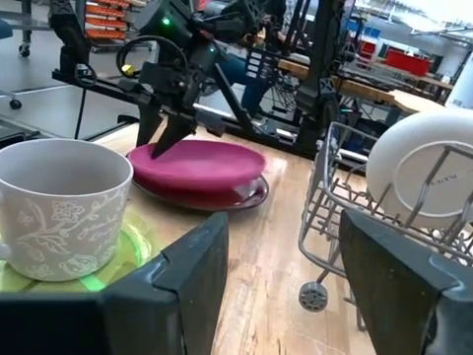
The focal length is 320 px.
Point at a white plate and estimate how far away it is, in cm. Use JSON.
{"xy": [417, 143], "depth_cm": 31.5}
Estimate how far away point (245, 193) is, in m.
0.440
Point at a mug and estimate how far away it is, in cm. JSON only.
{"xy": [60, 178], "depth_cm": 30.5}
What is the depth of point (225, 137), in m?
0.765
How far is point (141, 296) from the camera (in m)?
0.057
